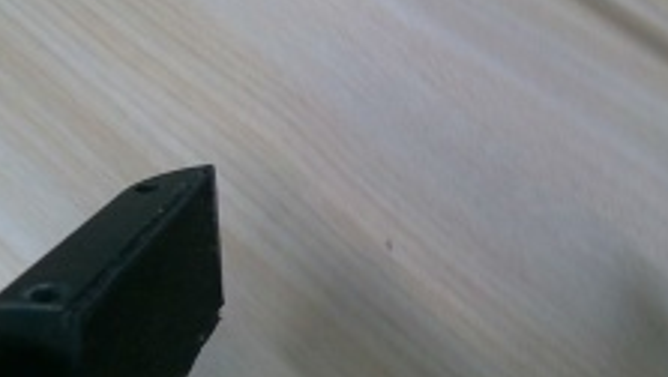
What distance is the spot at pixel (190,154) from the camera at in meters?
It's 0.132 m away.
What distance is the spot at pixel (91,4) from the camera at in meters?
It's 0.144 m away.
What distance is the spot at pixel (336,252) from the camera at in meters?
It's 0.123 m away.
